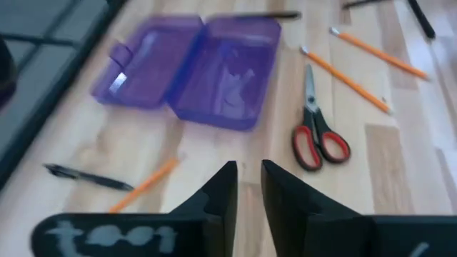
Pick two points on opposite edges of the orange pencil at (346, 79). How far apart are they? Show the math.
True size ~ 18.3 cm
Endpoints: (301, 47), (392, 113)
Size in pixels = sqrt((392 - 301)**2 + (113 - 47)**2) = 112 px
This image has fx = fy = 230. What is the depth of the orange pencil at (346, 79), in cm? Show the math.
Distance = focal length * true size / size in pixels = 230 * 18.3 / 112 = 37.6 cm
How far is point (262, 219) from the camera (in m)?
0.281
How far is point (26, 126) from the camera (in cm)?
35.2
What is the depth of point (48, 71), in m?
1.619
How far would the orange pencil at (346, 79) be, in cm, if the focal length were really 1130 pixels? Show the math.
Distance = focal length * true size / size in pixels = 1130 * 18.3 / 112 = 184.6 cm
